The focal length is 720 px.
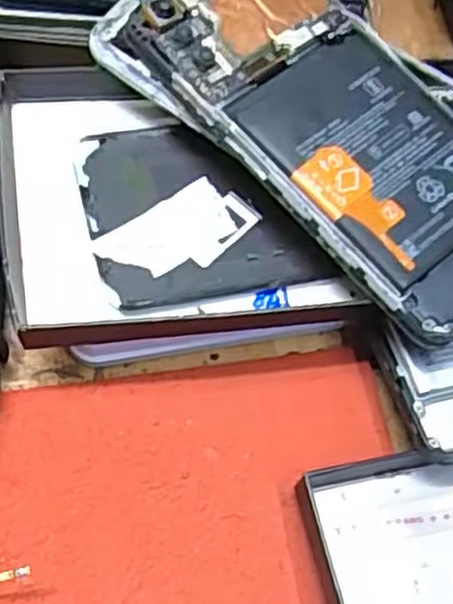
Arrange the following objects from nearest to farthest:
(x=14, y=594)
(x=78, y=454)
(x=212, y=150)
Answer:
(x=14, y=594), (x=78, y=454), (x=212, y=150)

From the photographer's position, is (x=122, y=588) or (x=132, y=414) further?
(x=132, y=414)

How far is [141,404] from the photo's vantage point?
9.62 inches

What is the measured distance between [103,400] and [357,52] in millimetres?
149

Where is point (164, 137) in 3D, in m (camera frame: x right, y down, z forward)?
(-0.023, -0.058, 0.269)

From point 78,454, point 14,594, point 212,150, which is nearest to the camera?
point 14,594

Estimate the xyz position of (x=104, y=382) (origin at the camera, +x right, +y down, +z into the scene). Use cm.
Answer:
(-4.2, 2.8, 24.6)

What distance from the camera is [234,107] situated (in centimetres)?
25.0

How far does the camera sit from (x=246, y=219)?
0.851ft

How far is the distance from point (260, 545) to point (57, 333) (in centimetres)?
9.5

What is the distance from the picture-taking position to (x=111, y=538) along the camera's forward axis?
0.224 m

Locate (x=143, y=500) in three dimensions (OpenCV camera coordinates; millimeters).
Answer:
(-27, 65, 231)

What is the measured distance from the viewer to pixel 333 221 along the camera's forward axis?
23.8 cm

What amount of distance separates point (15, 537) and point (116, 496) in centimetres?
3.4

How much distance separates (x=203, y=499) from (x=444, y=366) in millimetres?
92

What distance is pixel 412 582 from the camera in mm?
224

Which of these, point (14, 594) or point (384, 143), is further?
point (384, 143)

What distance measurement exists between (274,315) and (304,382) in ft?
0.114

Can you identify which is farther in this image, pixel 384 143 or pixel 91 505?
pixel 384 143

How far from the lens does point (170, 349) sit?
253 millimetres

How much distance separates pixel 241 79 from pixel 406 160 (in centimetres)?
6.1

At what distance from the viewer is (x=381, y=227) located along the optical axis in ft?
0.780

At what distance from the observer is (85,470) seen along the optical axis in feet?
0.760
